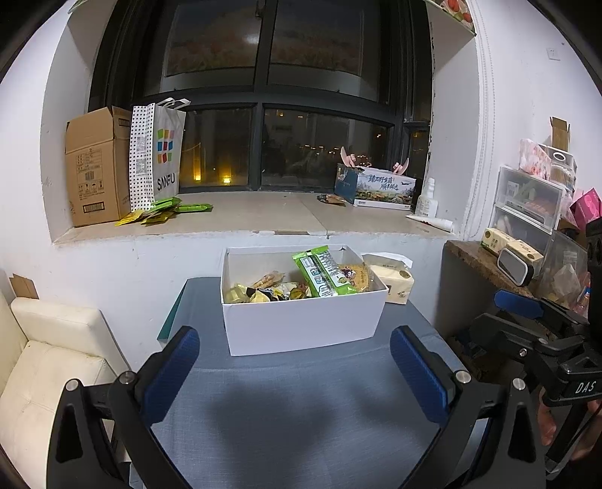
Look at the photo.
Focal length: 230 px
what's the real distance the yellow round pack located at (355, 275) to the paper bag located at (157, 151)
Measure in inches.
31.8 inches
what's the real distance the tissue pack located at (391, 280) to the white box located at (301, 322)
Measure in inches.
10.7 inches
what's the real distance the white bottle located at (426, 199) to the blue-grey table located at (301, 406)
Measure in inches.
35.6 inches
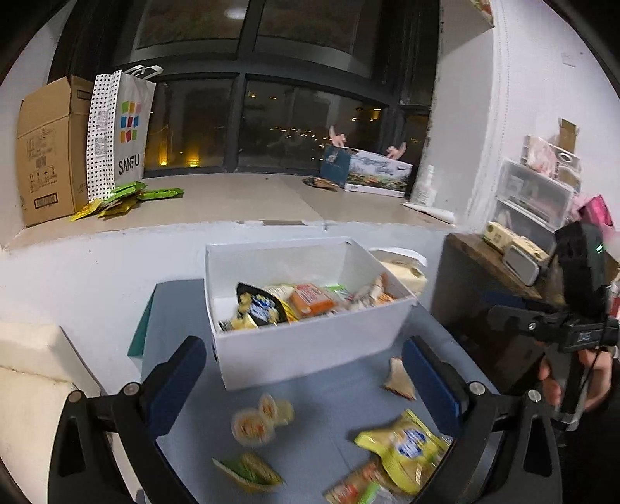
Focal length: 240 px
what's the real distance the orange packet located at (310, 299) to the yellow bag located at (407, 452)
Measure in inches.
11.0 inches
what's the real distance the small cream packet located at (399, 379) to the blue table located at (341, 392)
Measure in inches.
3.7 inches
what's the real distance the surface at (153, 162) to the dark bag located at (257, 306)
Measure in inches.
34.4 inches
